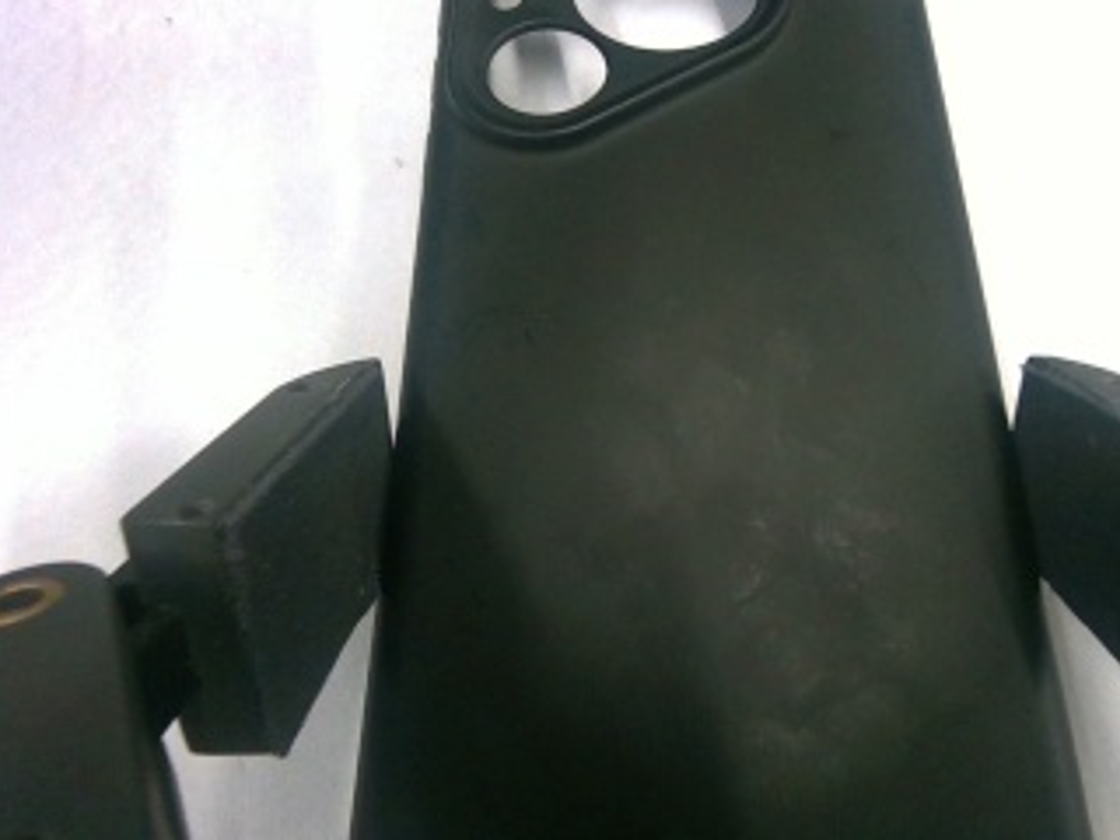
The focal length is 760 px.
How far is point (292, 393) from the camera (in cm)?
8.1
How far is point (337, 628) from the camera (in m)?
0.078
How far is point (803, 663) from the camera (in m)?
0.079
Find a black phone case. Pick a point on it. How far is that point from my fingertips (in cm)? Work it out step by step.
Where the fingertips would meet: at (706, 464), depth ~ 11.2 cm
Black phone case: at (712, 645), depth ~ 8.0 cm
Ahead = object depth - fingertip depth = 8.0 - 11.2 = -3.2 cm
Right of the fingertips ~ -0.2 cm
Down from the fingertips ~ 1.7 cm
Total distance = sqrt(ahead**2 + right**2 + down**2) = sqrt((-3.2)**2 + (-0.2)**2 + 1.7**2) = 3.6 cm
